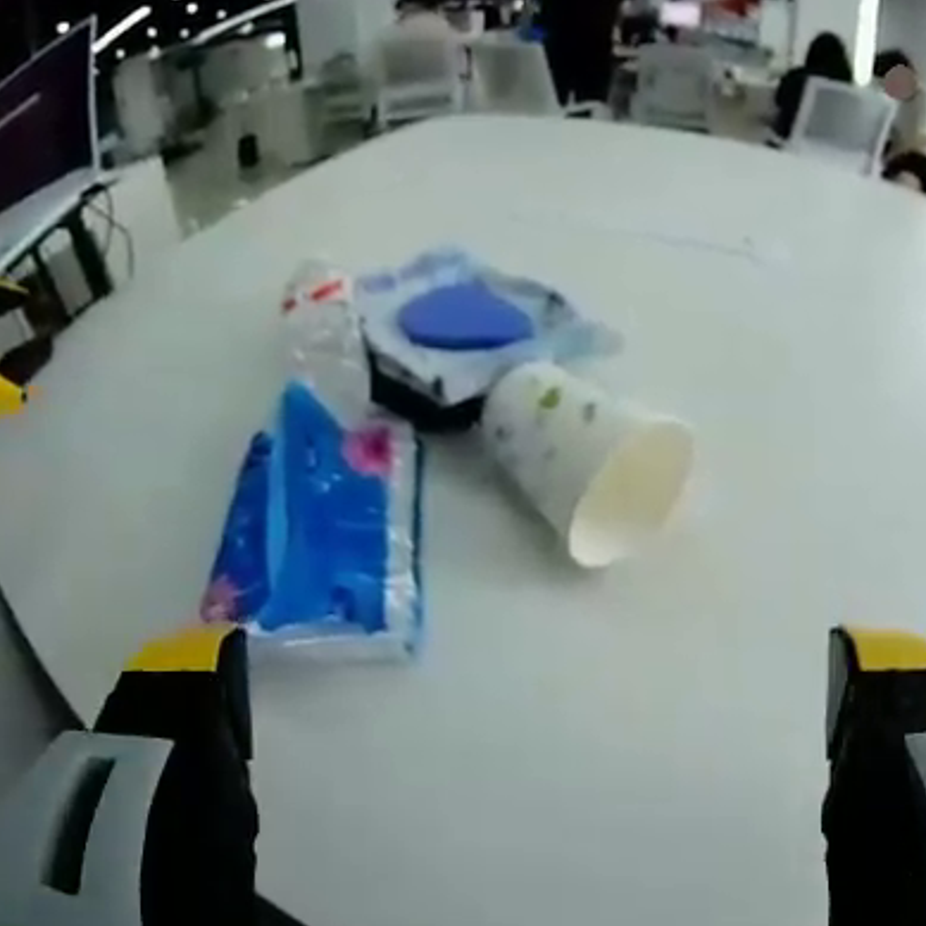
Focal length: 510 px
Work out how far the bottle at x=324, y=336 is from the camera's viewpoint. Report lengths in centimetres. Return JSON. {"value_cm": 27}
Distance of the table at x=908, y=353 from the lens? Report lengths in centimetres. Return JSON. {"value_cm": 33}
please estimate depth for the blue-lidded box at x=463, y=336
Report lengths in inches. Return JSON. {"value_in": 11}
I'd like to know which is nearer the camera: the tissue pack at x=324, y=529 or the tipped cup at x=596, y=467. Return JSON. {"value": "tipped cup"}
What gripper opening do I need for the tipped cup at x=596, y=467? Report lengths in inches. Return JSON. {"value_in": 2}
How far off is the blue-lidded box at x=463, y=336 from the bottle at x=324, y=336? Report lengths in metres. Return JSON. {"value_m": 0.08}
